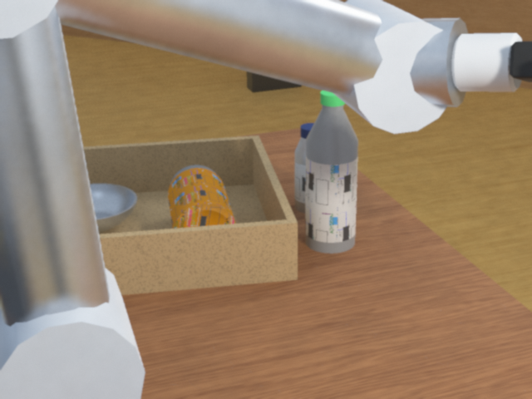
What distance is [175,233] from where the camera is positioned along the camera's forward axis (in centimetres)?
103.1

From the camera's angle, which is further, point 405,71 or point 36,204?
point 405,71

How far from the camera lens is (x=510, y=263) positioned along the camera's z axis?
2.513 metres

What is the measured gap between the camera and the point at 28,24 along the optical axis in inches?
20.46

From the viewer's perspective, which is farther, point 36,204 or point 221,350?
point 221,350

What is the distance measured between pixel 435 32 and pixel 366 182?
590 millimetres

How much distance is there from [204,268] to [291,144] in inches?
19.33

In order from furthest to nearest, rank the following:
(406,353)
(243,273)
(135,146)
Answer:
(135,146) > (243,273) > (406,353)

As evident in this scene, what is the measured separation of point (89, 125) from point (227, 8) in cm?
304.3

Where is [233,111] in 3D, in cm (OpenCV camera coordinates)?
(-13.5, -36.1, 374.3)

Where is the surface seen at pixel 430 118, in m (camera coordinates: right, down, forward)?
(0.145, -0.072, 0.803)

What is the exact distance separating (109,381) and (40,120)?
189 mm

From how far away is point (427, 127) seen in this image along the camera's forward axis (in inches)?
139.35

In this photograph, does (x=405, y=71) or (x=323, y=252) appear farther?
(x=323, y=252)

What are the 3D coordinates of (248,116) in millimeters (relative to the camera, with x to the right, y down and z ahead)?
(-69, -335, 3683)

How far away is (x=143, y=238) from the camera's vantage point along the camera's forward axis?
40.45 inches

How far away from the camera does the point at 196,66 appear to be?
437.1cm

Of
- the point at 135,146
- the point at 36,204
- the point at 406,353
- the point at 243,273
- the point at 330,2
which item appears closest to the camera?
the point at 36,204

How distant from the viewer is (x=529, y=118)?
3625 mm

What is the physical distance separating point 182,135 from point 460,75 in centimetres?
275.6

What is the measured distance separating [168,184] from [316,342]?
445 millimetres

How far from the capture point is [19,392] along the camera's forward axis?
611mm

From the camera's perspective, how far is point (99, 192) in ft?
4.132
